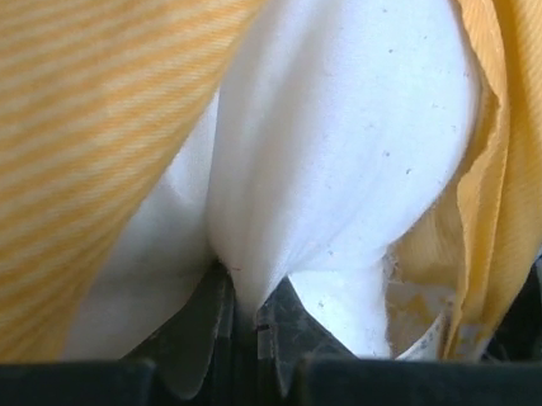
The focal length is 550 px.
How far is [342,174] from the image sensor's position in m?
0.141

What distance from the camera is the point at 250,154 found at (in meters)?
0.132

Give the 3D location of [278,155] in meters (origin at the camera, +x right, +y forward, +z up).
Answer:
(0.002, 0.132, 0.011)

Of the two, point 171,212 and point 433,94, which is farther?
point 433,94

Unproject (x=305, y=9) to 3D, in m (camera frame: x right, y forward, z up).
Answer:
(0.008, 0.137, 0.048)

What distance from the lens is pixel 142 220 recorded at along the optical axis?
0.405 ft

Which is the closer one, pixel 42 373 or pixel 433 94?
pixel 42 373

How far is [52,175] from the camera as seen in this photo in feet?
0.356

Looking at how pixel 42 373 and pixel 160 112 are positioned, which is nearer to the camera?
pixel 42 373

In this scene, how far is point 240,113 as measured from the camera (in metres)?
0.133

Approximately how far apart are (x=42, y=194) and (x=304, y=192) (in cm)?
5.8

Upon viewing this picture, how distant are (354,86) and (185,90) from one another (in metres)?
0.046

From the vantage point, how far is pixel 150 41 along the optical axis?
4.58 inches

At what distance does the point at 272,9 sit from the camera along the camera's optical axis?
0.134 meters

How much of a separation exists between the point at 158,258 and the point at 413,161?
0.081m

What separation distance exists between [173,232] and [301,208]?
31 millimetres

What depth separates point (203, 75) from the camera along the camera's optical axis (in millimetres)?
123

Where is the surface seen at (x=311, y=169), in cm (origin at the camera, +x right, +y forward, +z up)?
(1.0, 13.3, 0.8)

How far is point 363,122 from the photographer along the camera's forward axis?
145 mm

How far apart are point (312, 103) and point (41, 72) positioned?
63 mm

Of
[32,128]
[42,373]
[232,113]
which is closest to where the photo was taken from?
[42,373]

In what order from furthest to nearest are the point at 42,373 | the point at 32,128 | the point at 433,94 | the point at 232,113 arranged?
the point at 433,94, the point at 232,113, the point at 32,128, the point at 42,373

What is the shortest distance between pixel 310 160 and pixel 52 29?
0.064 metres
